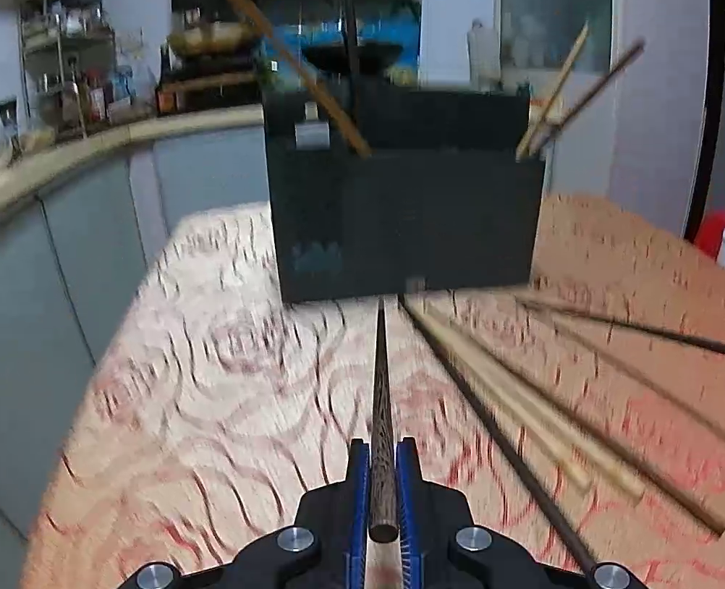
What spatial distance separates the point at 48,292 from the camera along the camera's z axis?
685mm

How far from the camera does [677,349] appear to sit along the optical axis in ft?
0.916

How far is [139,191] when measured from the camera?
1.113 metres

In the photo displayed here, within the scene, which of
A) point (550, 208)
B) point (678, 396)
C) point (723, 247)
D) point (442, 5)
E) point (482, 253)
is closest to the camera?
point (678, 396)

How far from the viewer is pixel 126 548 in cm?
15.5

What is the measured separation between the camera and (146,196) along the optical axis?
1123 millimetres

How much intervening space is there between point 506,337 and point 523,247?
9.0cm

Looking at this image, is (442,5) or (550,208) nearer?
(550,208)

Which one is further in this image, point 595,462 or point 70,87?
point 70,87

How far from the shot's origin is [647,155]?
2.965ft

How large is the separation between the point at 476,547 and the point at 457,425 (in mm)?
160

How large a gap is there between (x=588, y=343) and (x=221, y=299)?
0.289 m

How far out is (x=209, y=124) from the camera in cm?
105.7

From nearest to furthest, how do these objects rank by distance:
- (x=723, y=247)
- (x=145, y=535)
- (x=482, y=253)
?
1. (x=145, y=535)
2. (x=482, y=253)
3. (x=723, y=247)

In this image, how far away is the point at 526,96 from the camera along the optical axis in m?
0.329

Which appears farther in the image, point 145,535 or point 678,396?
point 678,396

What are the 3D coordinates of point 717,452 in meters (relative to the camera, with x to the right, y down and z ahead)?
(0.207, 0.085, 0.186)

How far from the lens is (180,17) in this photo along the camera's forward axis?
4.391 ft

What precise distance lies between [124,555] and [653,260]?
0.541 metres

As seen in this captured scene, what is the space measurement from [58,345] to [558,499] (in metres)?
0.850

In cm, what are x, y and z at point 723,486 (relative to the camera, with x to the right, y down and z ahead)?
(19.6, 9.7, 16.5)

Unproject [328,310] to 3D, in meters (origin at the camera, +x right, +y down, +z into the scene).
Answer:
(-0.025, 0.012, 0.337)

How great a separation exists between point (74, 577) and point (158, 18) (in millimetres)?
1792
